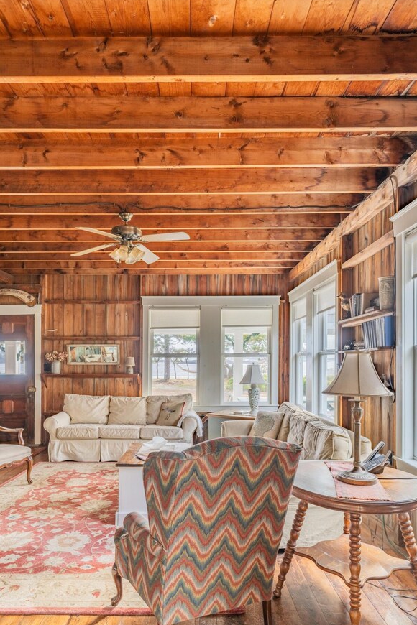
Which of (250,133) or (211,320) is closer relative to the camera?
(250,133)

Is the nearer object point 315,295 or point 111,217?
point 111,217

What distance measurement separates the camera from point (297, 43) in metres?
2.35

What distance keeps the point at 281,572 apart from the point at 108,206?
11.2ft

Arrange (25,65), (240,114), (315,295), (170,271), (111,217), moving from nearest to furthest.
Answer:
1. (25,65)
2. (240,114)
3. (111,217)
4. (315,295)
5. (170,271)

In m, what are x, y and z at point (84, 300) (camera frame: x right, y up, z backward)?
(-2.11, 0.20, -7.57)

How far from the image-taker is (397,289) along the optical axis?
11.0ft

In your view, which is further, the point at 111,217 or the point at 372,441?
the point at 111,217

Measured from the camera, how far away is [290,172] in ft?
12.9

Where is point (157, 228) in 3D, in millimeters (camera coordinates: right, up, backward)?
(-551, 908, -4867)

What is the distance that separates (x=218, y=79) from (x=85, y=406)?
18.0 feet

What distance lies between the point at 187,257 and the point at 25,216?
235cm

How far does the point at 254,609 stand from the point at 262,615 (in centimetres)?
11

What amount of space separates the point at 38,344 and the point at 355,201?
559cm

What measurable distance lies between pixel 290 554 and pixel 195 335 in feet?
16.9

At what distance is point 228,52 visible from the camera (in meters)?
2.33

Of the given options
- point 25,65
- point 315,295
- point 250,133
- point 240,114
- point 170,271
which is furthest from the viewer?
point 170,271

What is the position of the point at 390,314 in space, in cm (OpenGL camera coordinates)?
(139, -2, -341)

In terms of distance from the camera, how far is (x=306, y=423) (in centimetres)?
421

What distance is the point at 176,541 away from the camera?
6.07ft

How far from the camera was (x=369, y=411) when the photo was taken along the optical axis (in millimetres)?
4023

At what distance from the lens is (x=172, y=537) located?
183 cm

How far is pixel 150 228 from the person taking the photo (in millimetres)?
4867
